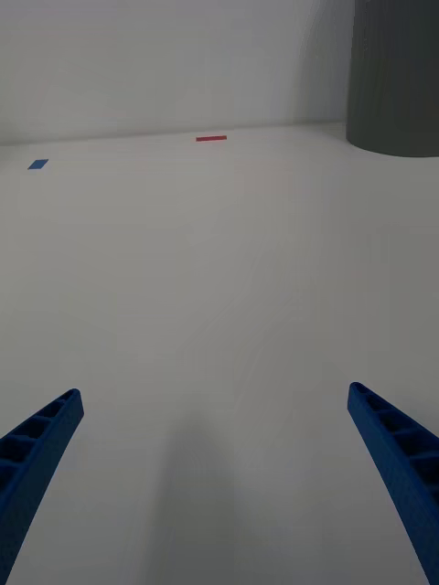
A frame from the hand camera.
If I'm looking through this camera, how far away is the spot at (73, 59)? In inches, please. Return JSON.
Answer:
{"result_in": 19.5}
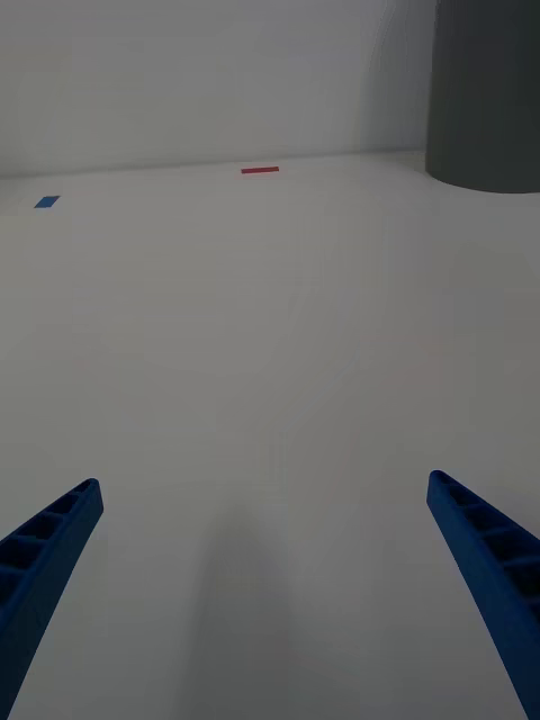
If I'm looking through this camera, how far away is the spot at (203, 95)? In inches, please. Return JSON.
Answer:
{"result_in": 20.2}
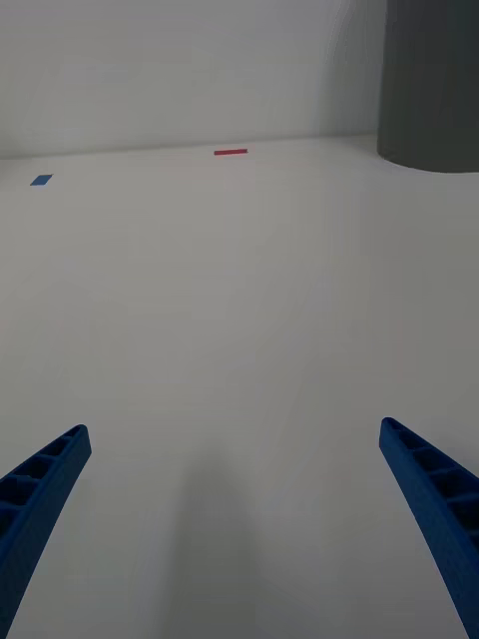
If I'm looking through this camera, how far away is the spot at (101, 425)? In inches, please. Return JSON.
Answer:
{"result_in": 8.1}
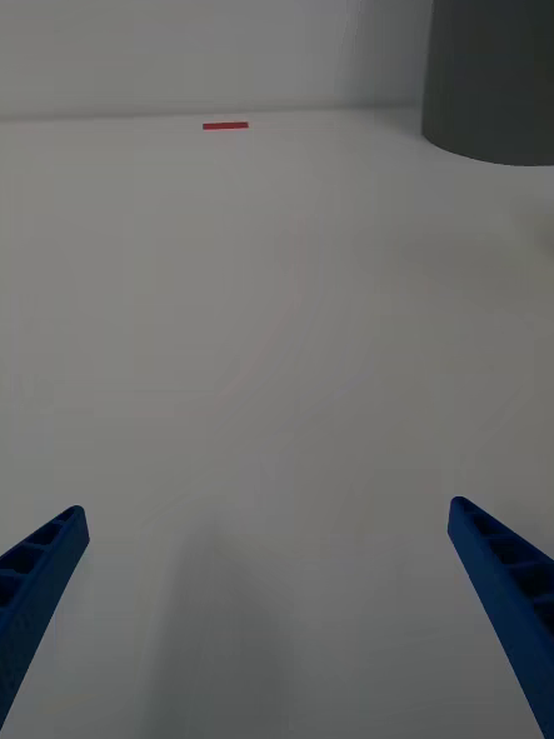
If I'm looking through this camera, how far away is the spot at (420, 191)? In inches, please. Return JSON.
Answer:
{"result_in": 15.1}
